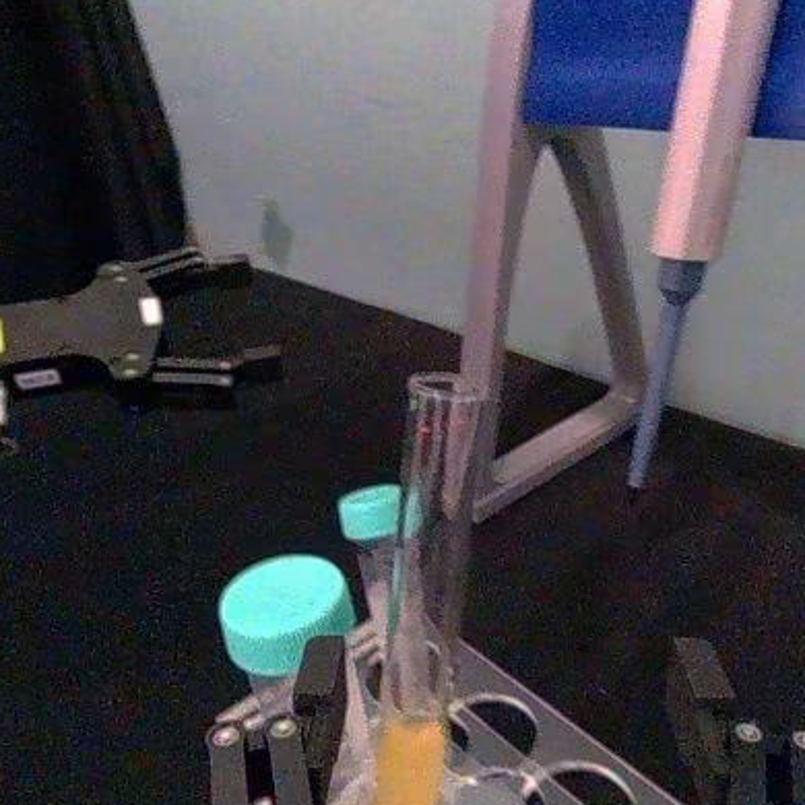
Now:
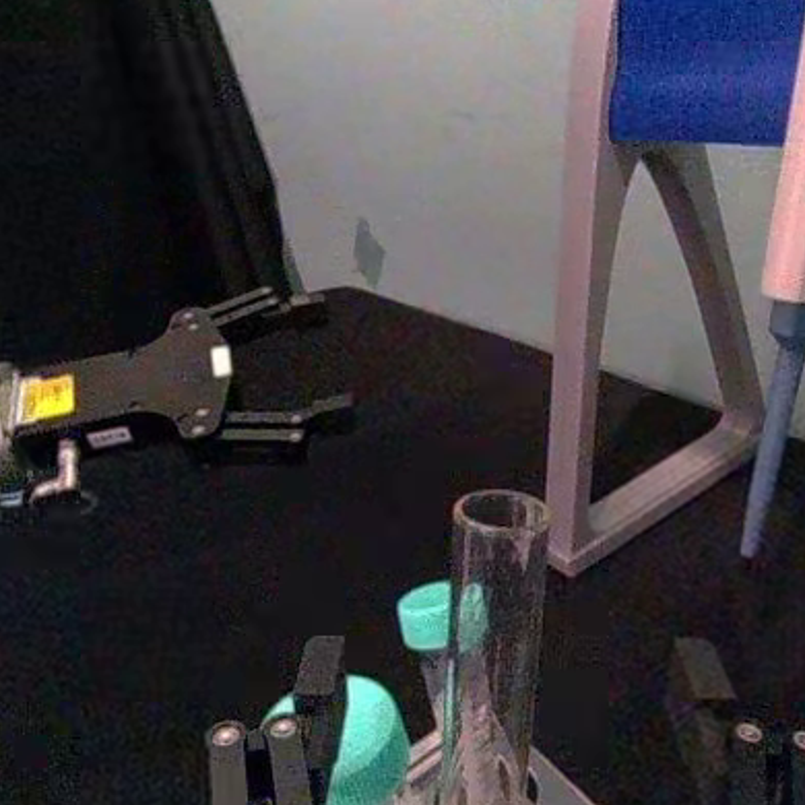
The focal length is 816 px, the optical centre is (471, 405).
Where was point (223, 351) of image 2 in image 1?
[152, 302]
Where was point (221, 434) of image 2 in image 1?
[153, 377]
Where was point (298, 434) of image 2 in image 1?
[227, 379]
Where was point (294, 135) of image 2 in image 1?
[203, 114]
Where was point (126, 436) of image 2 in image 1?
[55, 378]
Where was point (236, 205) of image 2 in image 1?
[139, 181]
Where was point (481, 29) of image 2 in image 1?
[399, 21]
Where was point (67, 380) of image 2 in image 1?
out of view
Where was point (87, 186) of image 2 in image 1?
out of view
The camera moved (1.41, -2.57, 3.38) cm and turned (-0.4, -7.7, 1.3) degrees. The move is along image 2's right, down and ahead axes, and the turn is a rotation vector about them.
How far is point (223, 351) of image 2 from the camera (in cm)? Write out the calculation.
Same point in image 1: (152, 302)
Lens distortion: small
Without the rotation = (152, 302) rotated by (0.4, 7.7, -1.3) degrees = (270, 306)
Disparity in x = 270 − 223 = 47 px
Pixels from centre = 270 − 471 = -201 px
Depth = (focal length × move right − pixels from centre × move ahead) / disparity = (816 × 1.41 − (-201) × 3.38) / 47 = (1150.56 − (-679.38)) / 47 = 1829.94 / 47 = 38.9 cm
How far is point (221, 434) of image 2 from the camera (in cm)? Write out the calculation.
Same point in image 1: (153, 377)
Lens distortion: small
Without the rotation = (153, 377) rotated by (0.4, 7.7, -1.3) degrees = (273, 378)
Disparity in y = 378 − 434 = -56 px
Pixels from centre = 378 − 405 = -27 px
Depth = (focal length × move down − pixels from centre × move ahead) / disparity = (816 × (-2.57) − (-27) × 3.38) / (-56) = (-2097.12 − (-91.26)) / (-56) = -2005.86 / (-56) = 35.8 cm
